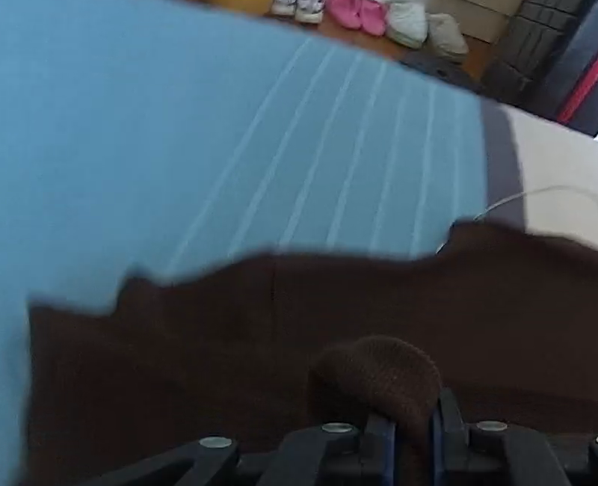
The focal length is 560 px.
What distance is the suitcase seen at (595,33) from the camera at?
About 0.950 m.
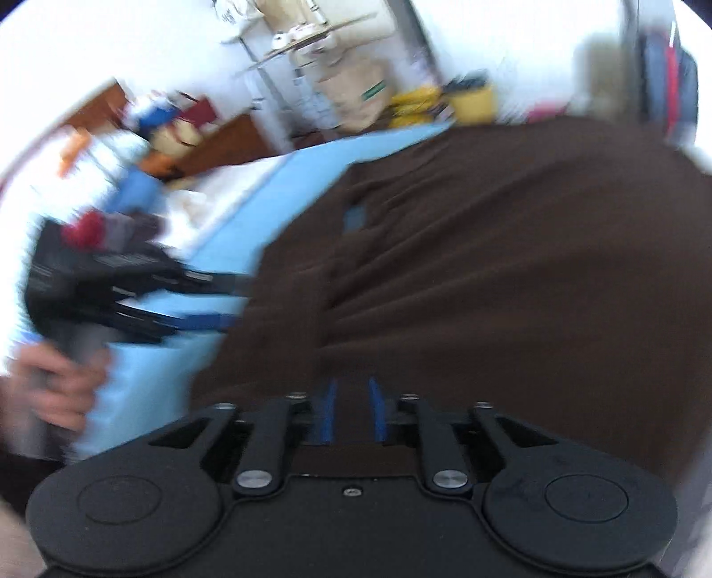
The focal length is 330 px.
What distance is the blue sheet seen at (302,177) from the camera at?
About 0.551 m.
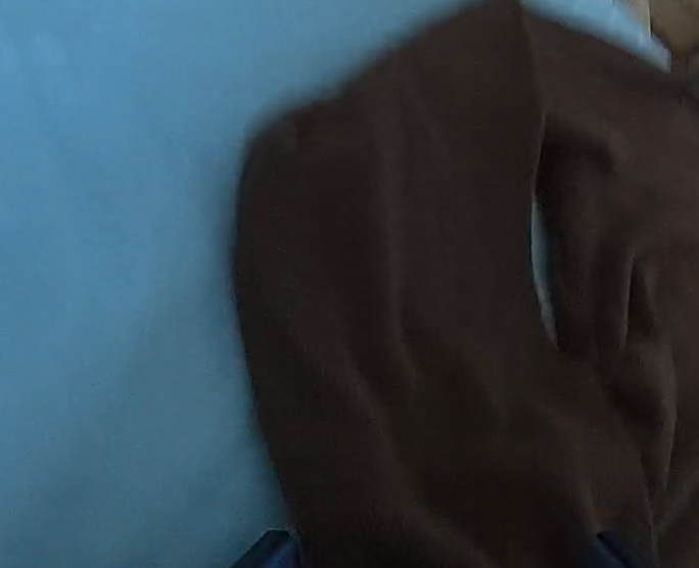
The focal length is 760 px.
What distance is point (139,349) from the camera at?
About 0.159 m.
